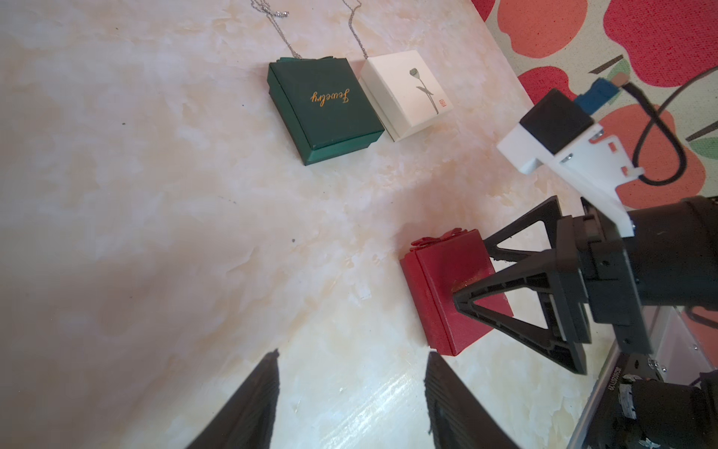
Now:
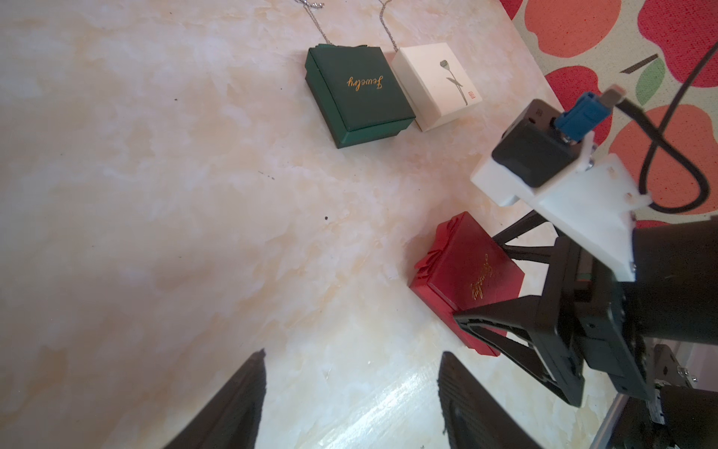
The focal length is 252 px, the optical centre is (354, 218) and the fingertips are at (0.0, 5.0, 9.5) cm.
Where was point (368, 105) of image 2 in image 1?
[334, 121]
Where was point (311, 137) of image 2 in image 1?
[276, 155]
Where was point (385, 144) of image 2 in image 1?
[355, 157]
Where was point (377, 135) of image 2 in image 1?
[346, 150]
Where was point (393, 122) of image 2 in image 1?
[361, 137]
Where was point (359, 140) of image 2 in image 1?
[326, 156]
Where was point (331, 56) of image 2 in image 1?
[294, 71]
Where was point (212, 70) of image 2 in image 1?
[165, 89]
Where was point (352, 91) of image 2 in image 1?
[316, 106]
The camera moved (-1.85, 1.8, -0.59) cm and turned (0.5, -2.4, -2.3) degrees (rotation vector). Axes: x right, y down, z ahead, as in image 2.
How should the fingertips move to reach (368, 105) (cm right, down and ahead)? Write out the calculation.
In image 1: (334, 121)
Lens distortion: small
Corrected for the turn = (334, 121) rotated by (-0.5, 2.4, 2.3) degrees = (348, 123)
Shift in x = 348 − 368 = -20 px
Pixels from centre = 348 − 354 = -6 px
Depth = (focal length × move right − pixels from centre × move ahead) ÷ shift = (252 × (-1.85) − (-6) × (-0.59)) ÷ (-20) = (-466.2 − 3.54) ÷ (-20) = -469.74 ÷ (-20) = 23.5 cm
Right of the camera ≈ 1.4 cm
Down from the camera ≈ -9.9 cm
Offset = (right, down, depth) − fingertips = (1.4, -9.9, 23.5) − (0.0, 5.0, 9.5) = (1.4, -14.9, 14.0) cm
Between the fingers? no
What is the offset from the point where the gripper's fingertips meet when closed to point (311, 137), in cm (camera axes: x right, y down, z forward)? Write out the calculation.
In image 1: (276, 155)
Lens distortion: small
Corrected for the turn = (276, 155) rotated by (-0.5, 2.4, 2.3) degrees = (290, 155)
Shift in x = 290 − 311 = -21 px
Pixels from centre = 290 − 354 = -64 px
Depth = (focal length × move right − pixels from centre × move ahead) ÷ shift = (252 × (-1.85) − (-64) × (-0.59)) ÷ (-21) = (-466.2 − 37.76) ÷ (-21) = -503.96 ÷ (-21) = 24.0 cm
Right of the camera ≈ -4.1 cm
Down from the camera ≈ -7.2 cm
Offset = (right, down, depth) − fingertips = (-4.1, -7.2, 24.0) − (0.0, 5.0, 9.5) = (-4.1, -12.2, 14.5) cm
Between the fingers? no
